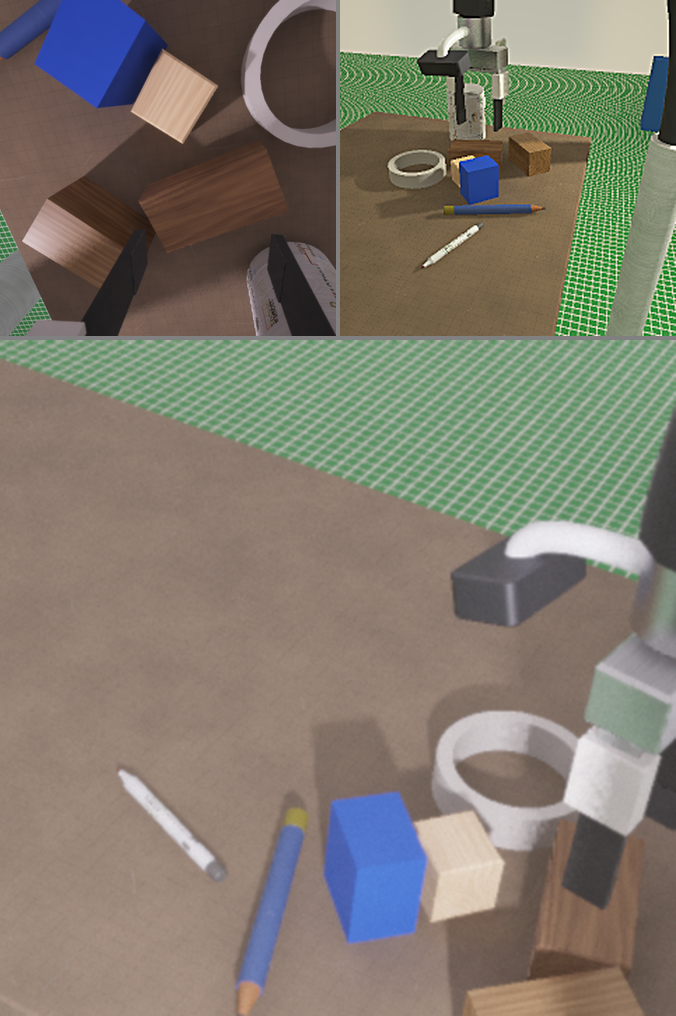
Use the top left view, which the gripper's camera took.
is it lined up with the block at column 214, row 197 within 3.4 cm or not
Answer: Yes
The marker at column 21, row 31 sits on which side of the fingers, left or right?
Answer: Left
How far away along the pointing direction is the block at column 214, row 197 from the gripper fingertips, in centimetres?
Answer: 3.3 cm
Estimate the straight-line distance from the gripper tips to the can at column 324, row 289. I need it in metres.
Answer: 0.083 m
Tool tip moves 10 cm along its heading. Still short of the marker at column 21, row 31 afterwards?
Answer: No
